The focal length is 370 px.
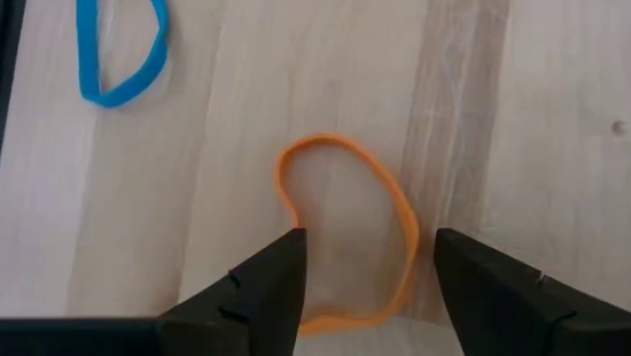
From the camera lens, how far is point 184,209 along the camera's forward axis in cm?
12.6

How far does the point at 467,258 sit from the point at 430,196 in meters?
0.024

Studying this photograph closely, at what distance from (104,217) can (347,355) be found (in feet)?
0.316

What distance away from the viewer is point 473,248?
0.088m

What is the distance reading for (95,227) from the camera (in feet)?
0.447

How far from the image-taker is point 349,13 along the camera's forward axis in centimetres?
11.3

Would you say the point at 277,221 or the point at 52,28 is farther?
the point at 52,28

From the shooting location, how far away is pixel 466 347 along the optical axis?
86 mm

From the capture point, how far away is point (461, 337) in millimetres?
88

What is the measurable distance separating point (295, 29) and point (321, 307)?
86 mm

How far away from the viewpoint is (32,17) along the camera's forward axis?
14.8cm

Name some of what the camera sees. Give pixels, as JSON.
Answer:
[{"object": "orange rubber band", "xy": [350, 229]}]

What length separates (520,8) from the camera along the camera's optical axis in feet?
0.325

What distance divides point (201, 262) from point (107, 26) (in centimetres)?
9.2

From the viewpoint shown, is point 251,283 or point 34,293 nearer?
point 251,283

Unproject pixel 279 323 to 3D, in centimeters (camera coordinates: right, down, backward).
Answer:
(-0.7, 2.9, -7.5)

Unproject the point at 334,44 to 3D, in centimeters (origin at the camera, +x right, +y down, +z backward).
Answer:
(0.6, -4.1, -11.4)

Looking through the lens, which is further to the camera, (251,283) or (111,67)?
(111,67)
